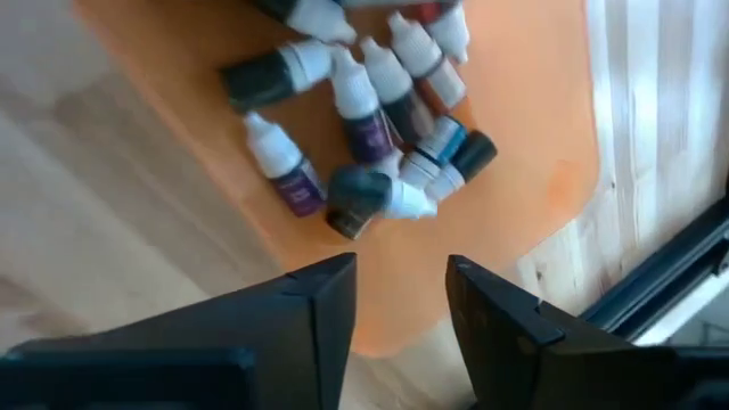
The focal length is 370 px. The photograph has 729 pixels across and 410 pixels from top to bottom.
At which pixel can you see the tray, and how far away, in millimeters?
[535,148], 229 millimeters

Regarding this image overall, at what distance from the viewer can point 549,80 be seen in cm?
21.2

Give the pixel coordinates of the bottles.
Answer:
(365, 114)

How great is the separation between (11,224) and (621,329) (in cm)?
45.7

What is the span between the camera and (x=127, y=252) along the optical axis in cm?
15.4

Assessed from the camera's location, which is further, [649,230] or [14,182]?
[649,230]

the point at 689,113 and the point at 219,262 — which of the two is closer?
the point at 219,262

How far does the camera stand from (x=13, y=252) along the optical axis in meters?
0.137

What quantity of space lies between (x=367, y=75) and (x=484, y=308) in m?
0.105

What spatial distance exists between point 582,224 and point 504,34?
0.560 feet

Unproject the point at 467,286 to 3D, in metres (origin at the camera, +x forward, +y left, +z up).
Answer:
(0.087, -0.022, -0.019)

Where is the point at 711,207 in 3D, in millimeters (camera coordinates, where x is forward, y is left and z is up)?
(364, -337, -2)

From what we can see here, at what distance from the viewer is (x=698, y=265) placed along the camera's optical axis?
369 mm

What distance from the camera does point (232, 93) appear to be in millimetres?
134

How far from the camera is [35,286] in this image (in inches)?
5.70

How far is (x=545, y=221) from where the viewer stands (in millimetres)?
263

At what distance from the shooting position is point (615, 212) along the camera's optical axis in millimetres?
299

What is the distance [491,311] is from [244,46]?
0.423ft

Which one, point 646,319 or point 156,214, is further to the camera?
point 646,319
